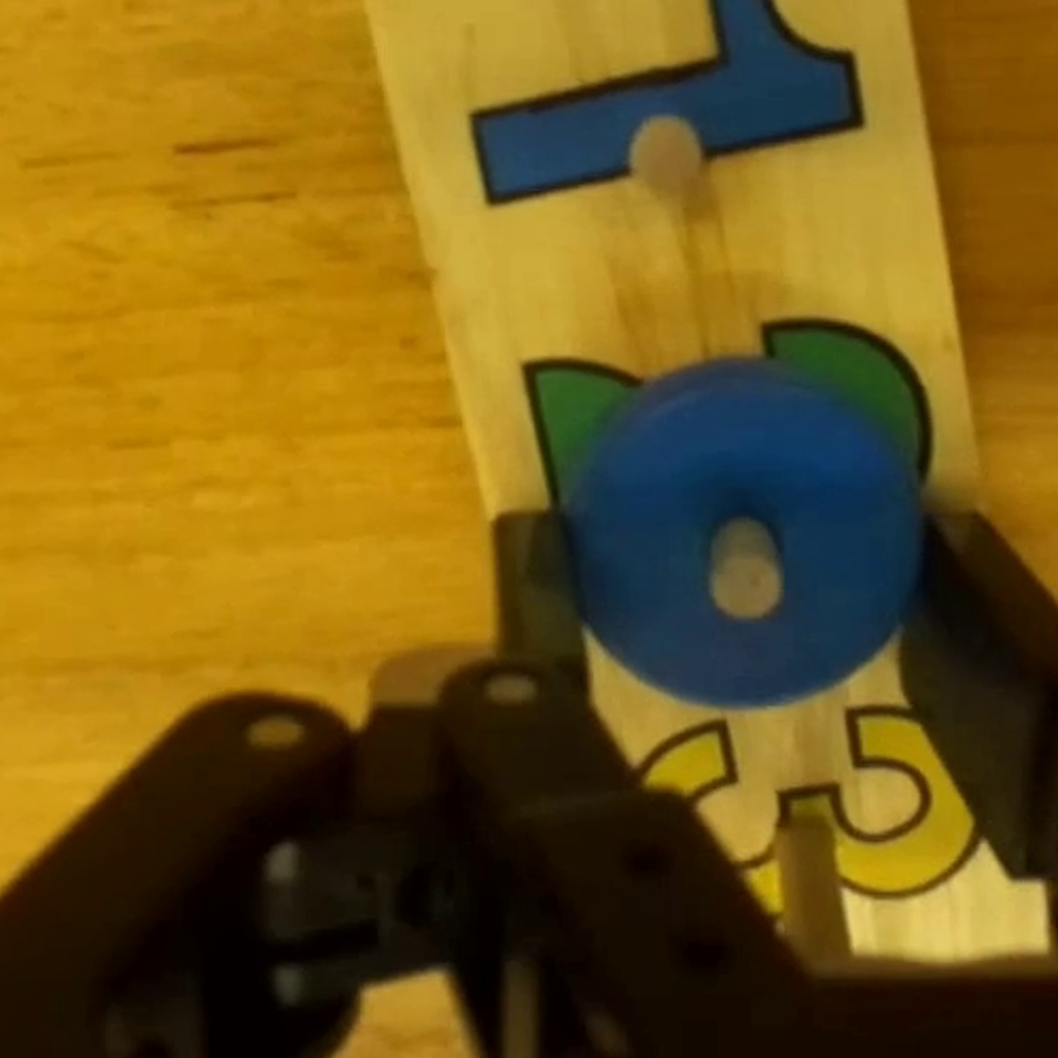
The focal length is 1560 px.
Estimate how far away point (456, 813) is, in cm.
11.7
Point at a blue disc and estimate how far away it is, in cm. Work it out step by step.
Location: (728, 444)
Edge pixels: (594, 447), (894, 631)
Apparent size = √((894 − 594)² + (631 − 447)²) = 352 px
Physical size ≈ 3.6 cm
Depth = focal length × physical size ÷ apparent size = 1560 × 3.6 ÷ 352 = 16.0 cm
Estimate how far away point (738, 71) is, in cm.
16.3
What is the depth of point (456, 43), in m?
0.166
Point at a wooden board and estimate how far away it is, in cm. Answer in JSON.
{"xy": [588, 5], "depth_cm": 16.3}
